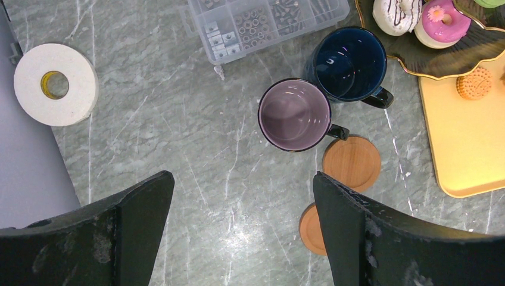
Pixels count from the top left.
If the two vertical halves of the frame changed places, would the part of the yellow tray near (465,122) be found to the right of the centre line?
No

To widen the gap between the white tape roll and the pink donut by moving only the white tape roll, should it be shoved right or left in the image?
Left

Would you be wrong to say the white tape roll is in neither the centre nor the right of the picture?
No

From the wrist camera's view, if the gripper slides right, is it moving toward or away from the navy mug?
Toward

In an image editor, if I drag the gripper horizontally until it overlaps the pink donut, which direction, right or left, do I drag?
Right

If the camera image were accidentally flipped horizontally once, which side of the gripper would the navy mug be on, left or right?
Left

